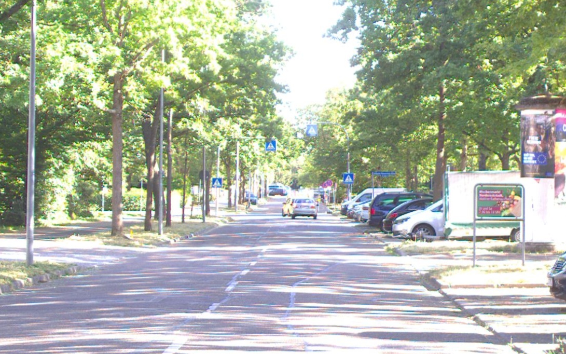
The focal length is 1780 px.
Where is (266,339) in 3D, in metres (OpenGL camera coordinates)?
(-0.17, -1.70, -18.80)

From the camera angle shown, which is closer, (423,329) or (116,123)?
(423,329)

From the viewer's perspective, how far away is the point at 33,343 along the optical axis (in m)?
18.7

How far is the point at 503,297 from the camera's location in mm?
28056

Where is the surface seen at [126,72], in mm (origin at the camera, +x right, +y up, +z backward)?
(-6021, 3964, -68509)

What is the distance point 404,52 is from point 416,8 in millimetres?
1955

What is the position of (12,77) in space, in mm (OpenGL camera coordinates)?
(-9679, 3555, -63751)

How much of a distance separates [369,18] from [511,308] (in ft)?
128

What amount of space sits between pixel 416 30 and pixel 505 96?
10730mm

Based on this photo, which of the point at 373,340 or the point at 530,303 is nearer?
the point at 373,340

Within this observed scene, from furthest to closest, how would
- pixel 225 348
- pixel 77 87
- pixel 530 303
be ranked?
pixel 77 87
pixel 530 303
pixel 225 348

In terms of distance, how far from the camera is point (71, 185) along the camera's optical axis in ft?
260

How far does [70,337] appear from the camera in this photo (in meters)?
19.4

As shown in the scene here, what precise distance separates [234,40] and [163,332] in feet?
137

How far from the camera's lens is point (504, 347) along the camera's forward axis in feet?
60.2

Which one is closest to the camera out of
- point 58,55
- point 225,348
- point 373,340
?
point 225,348

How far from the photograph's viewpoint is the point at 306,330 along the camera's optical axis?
65.8ft

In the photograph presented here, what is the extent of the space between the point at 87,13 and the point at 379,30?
35.3ft

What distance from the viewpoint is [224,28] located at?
58.4 m

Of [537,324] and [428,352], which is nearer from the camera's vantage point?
[428,352]

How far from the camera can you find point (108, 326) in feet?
69.7

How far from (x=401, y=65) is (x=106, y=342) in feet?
168

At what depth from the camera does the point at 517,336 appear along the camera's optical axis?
19860 millimetres
